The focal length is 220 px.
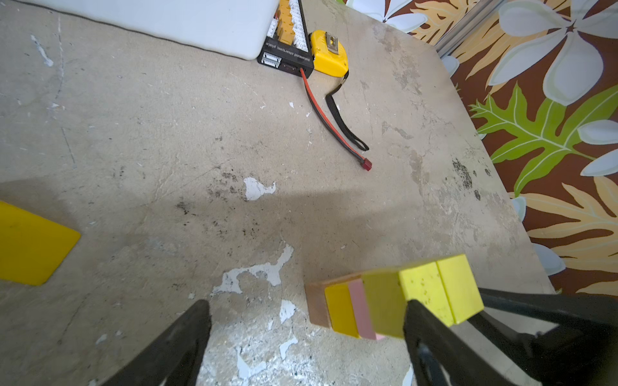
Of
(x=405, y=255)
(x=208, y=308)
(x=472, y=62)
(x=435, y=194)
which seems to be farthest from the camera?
(x=472, y=62)

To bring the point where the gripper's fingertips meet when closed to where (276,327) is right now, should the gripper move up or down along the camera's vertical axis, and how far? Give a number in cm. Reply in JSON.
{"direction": "down", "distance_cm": 4.7}

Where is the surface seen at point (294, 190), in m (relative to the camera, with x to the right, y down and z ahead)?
(-0.013, 0.000, 0.214)

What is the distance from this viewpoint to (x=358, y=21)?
1.341ft

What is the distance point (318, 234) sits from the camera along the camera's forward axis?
0.210 metres

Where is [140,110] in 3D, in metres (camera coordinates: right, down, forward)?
(-0.133, -0.059, 0.172)

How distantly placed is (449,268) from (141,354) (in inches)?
5.52

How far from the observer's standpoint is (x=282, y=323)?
0.168 metres

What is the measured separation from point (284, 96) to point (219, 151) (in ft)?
0.347

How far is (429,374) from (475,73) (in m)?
0.713

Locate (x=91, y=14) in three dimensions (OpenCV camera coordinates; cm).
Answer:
(-16.9, -12.9, 16.8)

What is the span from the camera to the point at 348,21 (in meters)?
0.389

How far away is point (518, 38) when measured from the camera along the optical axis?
488 mm

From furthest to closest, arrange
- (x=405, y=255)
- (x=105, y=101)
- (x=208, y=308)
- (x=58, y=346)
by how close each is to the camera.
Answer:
(x=405, y=255) → (x=105, y=101) → (x=58, y=346) → (x=208, y=308)

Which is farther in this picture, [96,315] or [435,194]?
[435,194]

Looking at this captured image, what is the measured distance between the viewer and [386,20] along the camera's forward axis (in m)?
0.500

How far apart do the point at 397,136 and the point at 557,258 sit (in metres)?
0.462

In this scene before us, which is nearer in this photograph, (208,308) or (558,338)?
(208,308)

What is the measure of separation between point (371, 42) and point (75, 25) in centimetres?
40.6

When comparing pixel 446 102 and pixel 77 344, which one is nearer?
pixel 77 344

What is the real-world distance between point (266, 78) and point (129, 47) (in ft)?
0.402

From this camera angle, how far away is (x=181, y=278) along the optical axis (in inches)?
5.83

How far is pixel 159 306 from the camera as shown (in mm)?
138

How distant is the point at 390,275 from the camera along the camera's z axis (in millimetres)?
108

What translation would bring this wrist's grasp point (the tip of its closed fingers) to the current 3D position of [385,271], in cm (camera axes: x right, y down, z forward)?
(4.2, -1.1, 2.0)

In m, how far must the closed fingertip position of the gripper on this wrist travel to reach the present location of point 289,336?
0.093

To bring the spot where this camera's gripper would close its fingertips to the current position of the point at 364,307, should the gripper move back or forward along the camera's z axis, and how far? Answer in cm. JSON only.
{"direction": "forward", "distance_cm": 3.2}
